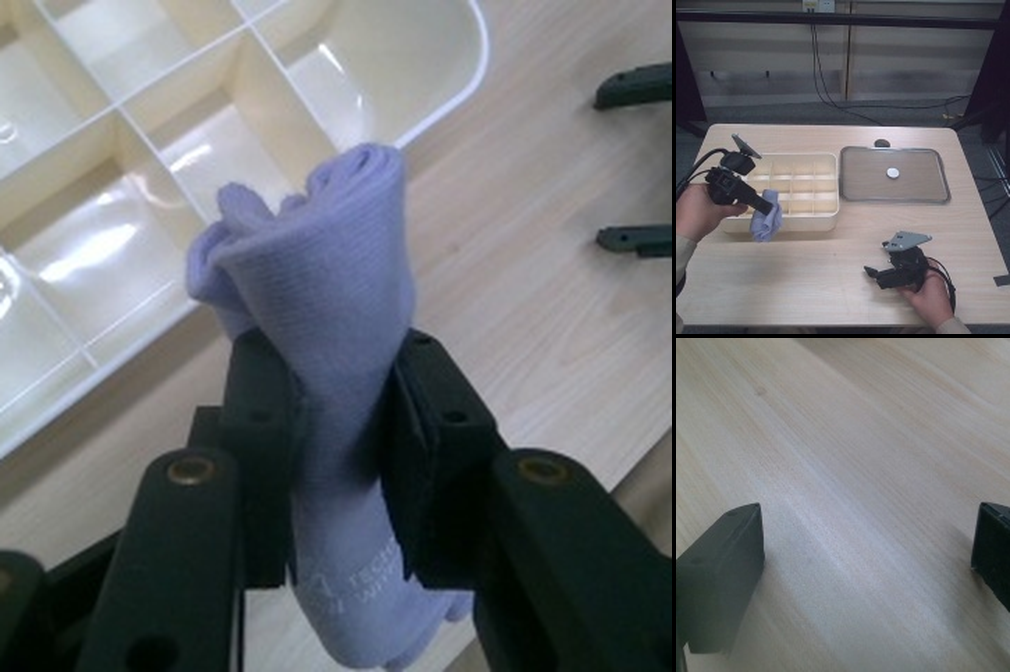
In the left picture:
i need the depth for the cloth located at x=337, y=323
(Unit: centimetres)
8.8 cm
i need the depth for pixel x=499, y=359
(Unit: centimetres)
30.5 cm
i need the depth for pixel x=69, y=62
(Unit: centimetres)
19.8 cm
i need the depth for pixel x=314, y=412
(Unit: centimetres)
9.4 cm
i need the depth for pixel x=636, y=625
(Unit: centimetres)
5.2 cm
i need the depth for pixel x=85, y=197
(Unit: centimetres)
22.9 cm
